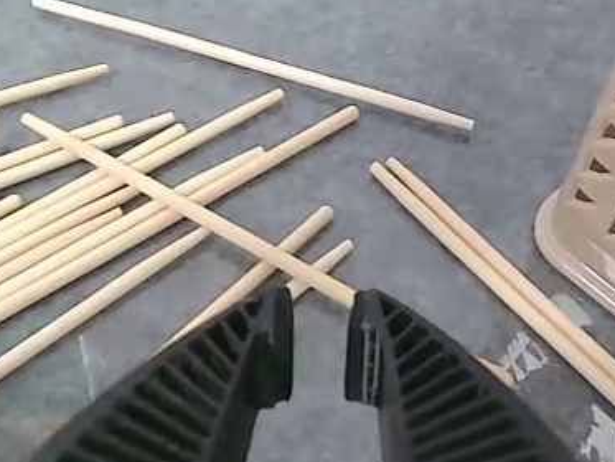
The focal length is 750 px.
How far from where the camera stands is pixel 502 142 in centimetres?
27.5

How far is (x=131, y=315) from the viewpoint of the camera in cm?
24.4

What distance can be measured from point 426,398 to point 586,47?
0.782 feet

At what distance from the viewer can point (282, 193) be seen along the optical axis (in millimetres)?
266

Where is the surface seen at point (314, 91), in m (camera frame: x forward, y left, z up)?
(0.289, -0.003, 0.054)

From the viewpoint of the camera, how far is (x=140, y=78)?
29.4 centimetres

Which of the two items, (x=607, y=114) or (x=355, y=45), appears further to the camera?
(x=355, y=45)

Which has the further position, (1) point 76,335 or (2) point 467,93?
(2) point 467,93

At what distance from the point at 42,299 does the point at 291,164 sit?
9.5 centimetres

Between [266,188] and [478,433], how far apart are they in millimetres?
180

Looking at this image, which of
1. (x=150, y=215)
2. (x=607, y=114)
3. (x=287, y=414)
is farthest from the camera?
(x=150, y=215)

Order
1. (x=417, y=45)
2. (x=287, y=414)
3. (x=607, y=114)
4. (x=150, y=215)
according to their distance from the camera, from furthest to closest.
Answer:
(x=417, y=45), (x=150, y=215), (x=287, y=414), (x=607, y=114)

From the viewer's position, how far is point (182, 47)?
0.301m

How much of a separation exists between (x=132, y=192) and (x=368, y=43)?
11.3cm

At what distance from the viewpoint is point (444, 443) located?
0.094 meters

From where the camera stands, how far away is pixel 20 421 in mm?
229

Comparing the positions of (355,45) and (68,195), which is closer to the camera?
(68,195)

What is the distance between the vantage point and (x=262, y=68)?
0.293m

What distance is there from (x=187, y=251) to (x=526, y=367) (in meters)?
0.115

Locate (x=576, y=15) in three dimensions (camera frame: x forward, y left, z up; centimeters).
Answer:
(30.7, -11.3, 9.0)

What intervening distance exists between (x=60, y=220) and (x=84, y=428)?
177mm

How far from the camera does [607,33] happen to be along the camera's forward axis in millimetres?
301

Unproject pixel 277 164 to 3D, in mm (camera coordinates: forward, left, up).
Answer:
(272, 11, 24)
